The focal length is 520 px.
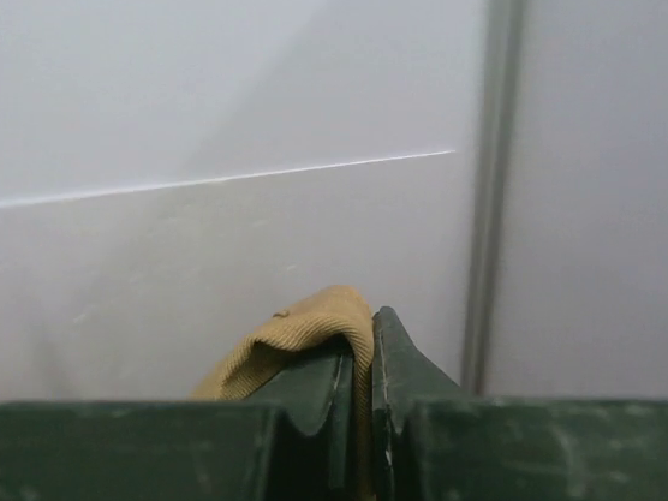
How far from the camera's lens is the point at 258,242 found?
563 mm

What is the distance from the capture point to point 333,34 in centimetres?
50.4

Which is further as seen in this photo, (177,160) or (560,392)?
(560,392)

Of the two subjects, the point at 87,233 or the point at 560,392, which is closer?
the point at 87,233

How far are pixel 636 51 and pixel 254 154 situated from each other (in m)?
0.352

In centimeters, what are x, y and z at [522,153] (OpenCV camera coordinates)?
(21.1, -10.9, 56.9)

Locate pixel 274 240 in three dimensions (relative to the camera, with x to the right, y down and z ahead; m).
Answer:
(-0.063, -0.010, 0.568)

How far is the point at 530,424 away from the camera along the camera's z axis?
1.26 inches

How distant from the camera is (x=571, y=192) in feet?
1.653

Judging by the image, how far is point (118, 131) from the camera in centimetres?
48.0

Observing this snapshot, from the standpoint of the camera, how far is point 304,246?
581 mm

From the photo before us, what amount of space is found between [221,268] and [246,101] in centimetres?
17.5

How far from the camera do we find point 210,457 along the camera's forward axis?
3.2 cm

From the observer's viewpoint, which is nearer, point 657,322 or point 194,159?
point 657,322

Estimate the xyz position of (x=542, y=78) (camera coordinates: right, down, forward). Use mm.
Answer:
(212, -175, 513)

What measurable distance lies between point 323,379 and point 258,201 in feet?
1.535

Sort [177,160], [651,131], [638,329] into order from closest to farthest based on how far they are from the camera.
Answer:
[651,131]
[638,329]
[177,160]

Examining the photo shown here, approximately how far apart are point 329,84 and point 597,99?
9.96 inches

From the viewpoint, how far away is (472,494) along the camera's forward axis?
0.030 meters

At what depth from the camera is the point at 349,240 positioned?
596 mm

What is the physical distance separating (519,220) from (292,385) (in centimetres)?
55.8

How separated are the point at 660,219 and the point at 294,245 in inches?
13.97

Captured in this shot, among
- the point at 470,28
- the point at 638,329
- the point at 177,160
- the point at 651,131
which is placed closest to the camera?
the point at 651,131
